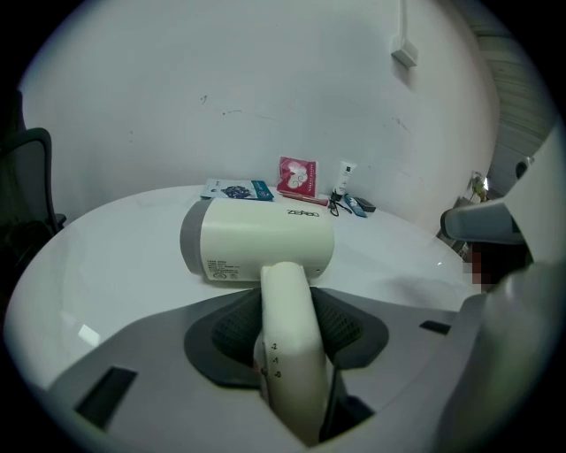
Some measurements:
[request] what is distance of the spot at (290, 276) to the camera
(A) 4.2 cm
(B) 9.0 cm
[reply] B
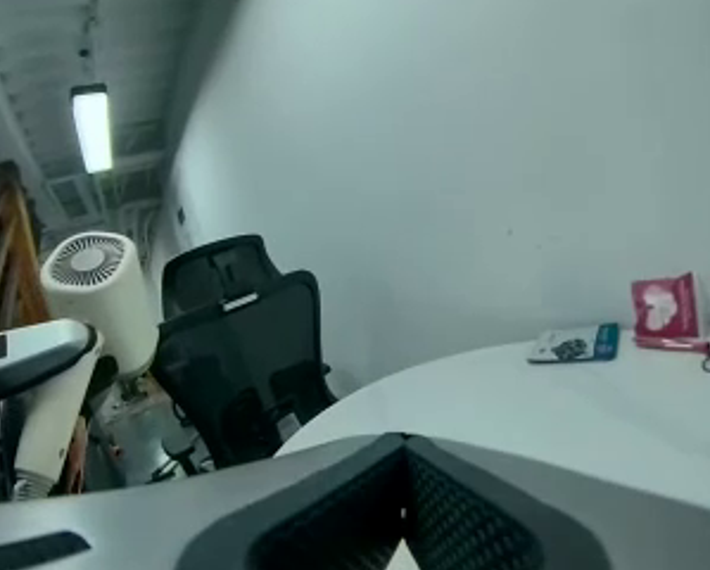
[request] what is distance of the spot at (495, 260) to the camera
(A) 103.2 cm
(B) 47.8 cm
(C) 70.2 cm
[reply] C
